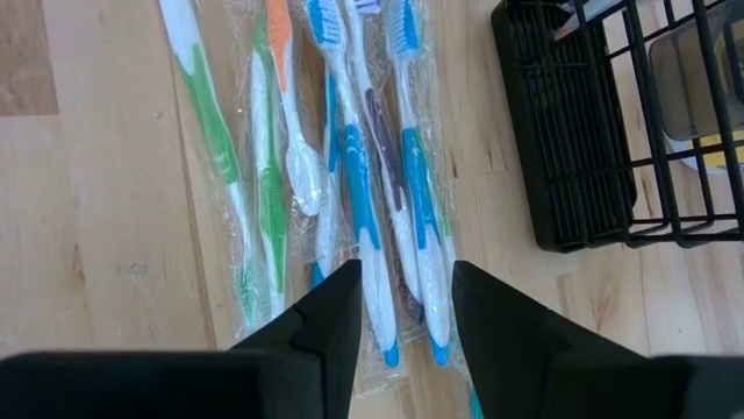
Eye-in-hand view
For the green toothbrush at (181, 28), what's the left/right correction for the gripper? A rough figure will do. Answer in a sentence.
It comes to 9 centimeters left.
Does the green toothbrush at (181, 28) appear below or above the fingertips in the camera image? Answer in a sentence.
The green toothbrush at (181, 28) appears above the fingertips in the camera image.
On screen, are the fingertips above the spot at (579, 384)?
Yes.
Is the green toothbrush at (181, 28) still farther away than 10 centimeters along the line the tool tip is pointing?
No.
